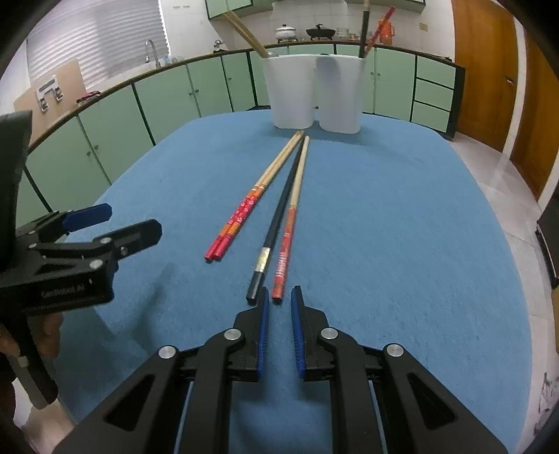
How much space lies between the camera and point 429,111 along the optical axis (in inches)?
52.78

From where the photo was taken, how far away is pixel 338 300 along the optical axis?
12.5 centimetres

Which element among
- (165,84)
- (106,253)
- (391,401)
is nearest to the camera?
(391,401)

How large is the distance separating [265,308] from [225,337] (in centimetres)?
3.2

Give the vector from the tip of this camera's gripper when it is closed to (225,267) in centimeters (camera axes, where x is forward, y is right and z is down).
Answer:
(2.1, -4.0, -1.5)

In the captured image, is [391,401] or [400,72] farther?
[400,72]

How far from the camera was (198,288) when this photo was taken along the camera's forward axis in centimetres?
14.1

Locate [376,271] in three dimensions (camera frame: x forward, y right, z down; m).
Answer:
(0.134, 0.065, 0.023)

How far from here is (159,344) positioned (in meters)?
0.11

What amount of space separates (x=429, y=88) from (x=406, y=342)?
2132mm

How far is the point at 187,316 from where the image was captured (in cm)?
12.7

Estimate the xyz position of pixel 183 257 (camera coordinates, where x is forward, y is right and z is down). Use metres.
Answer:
(0.162, -0.078, 0.016)

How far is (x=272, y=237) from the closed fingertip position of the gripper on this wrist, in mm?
48

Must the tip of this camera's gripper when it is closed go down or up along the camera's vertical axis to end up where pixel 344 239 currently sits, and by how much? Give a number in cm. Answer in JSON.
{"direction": "up", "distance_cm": 3.5}

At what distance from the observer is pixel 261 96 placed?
6.698 ft

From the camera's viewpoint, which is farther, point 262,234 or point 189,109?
point 189,109

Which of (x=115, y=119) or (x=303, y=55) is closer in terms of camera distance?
(x=303, y=55)

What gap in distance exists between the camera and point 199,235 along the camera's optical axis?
176 millimetres

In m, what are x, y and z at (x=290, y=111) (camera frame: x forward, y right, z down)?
(0.287, 0.017, -0.193)

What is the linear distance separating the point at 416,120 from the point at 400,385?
7.267 feet

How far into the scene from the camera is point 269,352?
0.355ft

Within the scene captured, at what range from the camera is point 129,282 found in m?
0.15

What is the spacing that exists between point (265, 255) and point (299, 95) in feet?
0.83

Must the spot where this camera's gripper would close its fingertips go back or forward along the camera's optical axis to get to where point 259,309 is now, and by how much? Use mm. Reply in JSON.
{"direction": "back", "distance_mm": 32}

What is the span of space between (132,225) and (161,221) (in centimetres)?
8.7

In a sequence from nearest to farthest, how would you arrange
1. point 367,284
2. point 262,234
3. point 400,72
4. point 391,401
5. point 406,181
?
point 391,401 < point 367,284 < point 262,234 < point 406,181 < point 400,72

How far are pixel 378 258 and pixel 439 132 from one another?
2.17 meters
